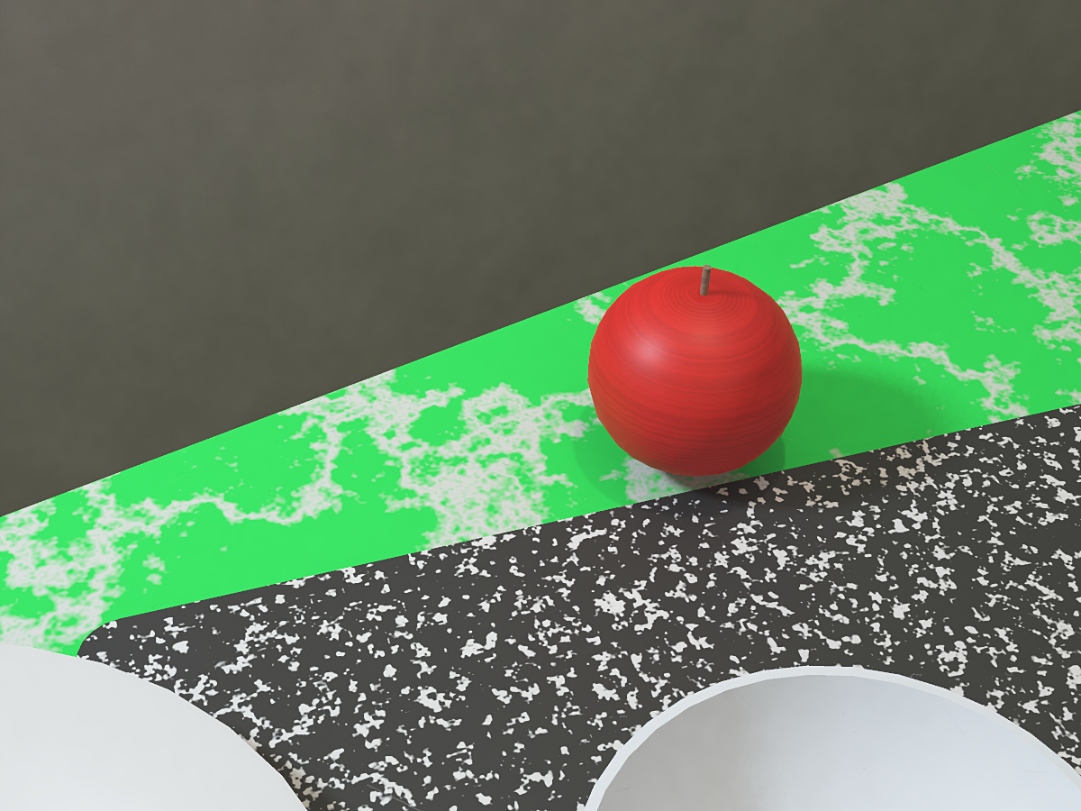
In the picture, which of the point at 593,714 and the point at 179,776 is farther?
the point at 593,714

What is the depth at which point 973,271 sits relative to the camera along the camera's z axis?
628 mm

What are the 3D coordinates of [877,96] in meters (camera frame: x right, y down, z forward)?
(0.247, -0.226, 1.199)

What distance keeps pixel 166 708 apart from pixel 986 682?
233 millimetres

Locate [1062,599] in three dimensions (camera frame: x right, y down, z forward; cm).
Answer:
(16.0, 5.9, 50.1)

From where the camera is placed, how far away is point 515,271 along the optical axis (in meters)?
1.095

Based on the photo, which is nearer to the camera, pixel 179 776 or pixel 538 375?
pixel 179 776

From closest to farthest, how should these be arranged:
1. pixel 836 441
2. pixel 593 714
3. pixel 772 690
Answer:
pixel 772 690 < pixel 593 714 < pixel 836 441

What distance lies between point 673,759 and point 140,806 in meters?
0.137

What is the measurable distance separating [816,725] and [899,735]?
2.1cm

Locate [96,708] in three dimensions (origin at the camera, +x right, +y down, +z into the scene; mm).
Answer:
(-119, 81, 439)

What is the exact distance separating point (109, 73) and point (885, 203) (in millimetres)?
412

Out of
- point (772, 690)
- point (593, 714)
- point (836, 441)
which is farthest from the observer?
point (836, 441)

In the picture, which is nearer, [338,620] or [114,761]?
[114,761]

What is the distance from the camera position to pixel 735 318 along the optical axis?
50.0cm

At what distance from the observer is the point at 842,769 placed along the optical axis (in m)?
0.430

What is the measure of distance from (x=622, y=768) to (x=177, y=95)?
1.882 feet

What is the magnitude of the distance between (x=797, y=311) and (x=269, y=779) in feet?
0.919

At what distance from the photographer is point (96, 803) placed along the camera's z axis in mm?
424

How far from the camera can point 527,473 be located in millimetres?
537

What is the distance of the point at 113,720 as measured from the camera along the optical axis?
43.7 centimetres

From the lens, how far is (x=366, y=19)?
90.9 cm

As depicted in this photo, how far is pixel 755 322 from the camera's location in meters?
0.502
